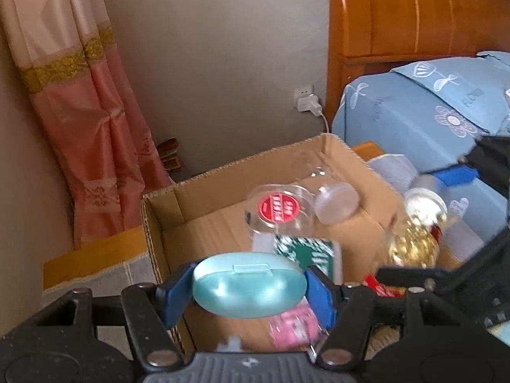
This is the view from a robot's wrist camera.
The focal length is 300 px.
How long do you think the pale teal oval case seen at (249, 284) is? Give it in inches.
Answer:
around 2.1 inches
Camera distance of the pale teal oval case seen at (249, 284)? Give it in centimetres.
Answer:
Approximately 13.1 centimetres.
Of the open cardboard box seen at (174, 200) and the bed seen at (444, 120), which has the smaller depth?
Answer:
The open cardboard box is closer.
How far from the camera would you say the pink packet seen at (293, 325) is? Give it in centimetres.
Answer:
That's 23.8 centimetres.
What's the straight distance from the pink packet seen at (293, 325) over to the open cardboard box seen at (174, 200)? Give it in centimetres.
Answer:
About 19.1 centimetres apart.
